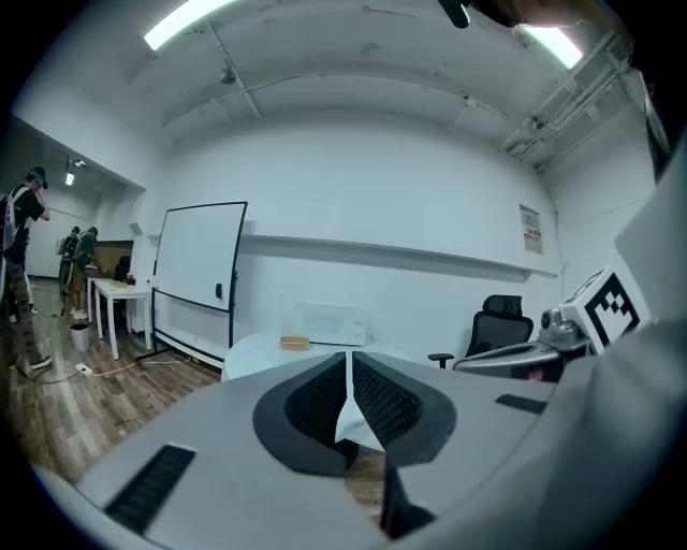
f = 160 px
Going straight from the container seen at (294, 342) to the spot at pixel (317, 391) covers 89cm.
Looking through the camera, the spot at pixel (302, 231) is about 127cm away.
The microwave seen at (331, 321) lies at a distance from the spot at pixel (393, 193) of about 114cm.
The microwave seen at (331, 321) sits 97cm from the camera.
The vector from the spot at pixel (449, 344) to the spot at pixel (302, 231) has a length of 168cm.
